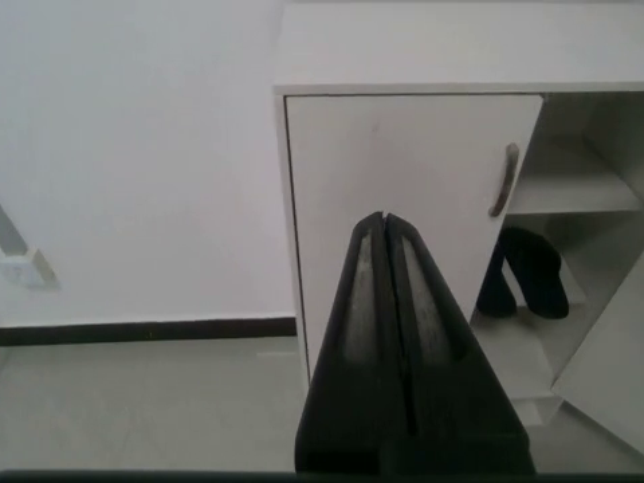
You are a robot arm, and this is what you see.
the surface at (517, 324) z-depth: 39.8 inches
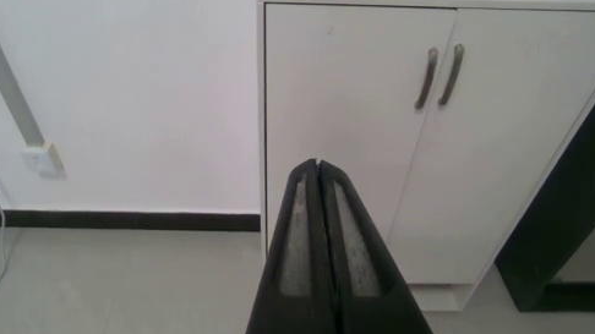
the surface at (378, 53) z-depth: 23.3 inches
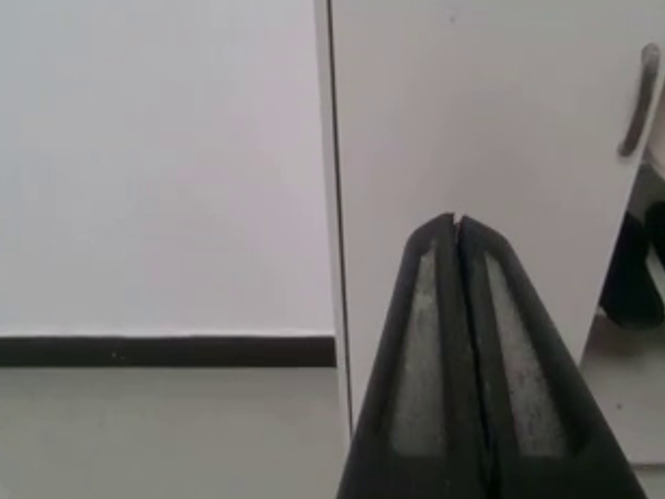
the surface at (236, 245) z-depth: 42.2 inches
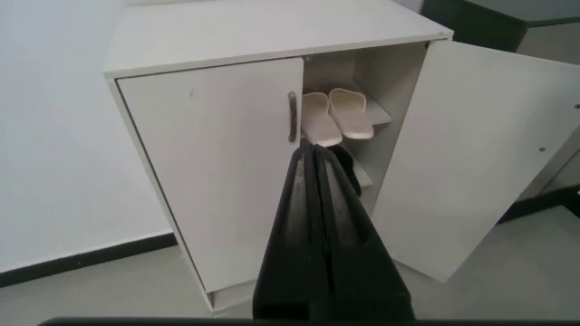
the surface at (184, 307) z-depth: 37.8 inches
